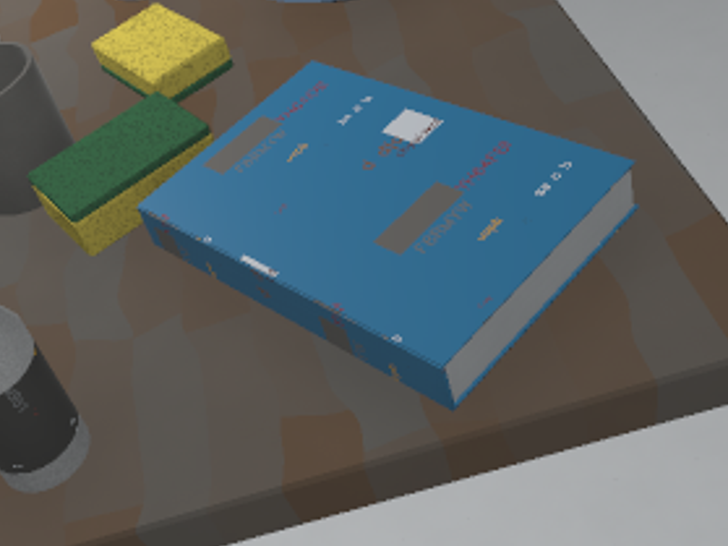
Q1. which one closer to camera, the book at column 392, row 223 or point column 163, row 61?
A1. The book at column 392, row 223.

Q2. How far is point column 45, row 111 from me, looking through this camera in centimeters? No need to be exact.
A2. 63 centimeters.

Q3. Range to point column 721, row 147 in centimeters? No need to be exact.
A3. 183 centimeters.

Q4. At what distance from the camera does point column 484, row 82 appear in centimeters? No need to be exact.
A4. 64 centimeters.

